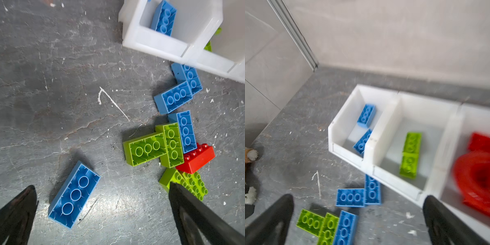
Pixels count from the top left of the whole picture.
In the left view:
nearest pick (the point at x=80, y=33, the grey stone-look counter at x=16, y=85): grey stone-look counter at x=16, y=85
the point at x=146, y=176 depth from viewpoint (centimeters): 24
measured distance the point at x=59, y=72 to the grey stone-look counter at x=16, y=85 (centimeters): 6
